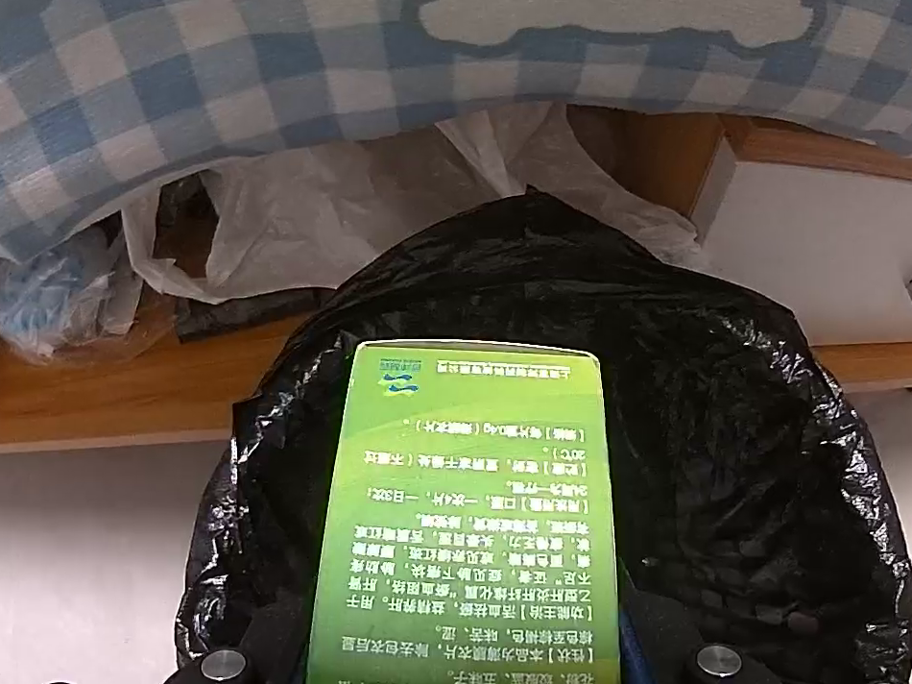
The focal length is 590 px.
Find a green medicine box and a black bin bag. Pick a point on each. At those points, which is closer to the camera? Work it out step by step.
Green medicine box: pixel (465, 598), depth ≈ 8.6 cm
Black bin bag: pixel (753, 502), depth ≈ 26.1 cm
Comparison: 8.6 < 26.1
Answer: green medicine box
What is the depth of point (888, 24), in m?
0.092
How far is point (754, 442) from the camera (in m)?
0.246
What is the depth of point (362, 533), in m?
0.091
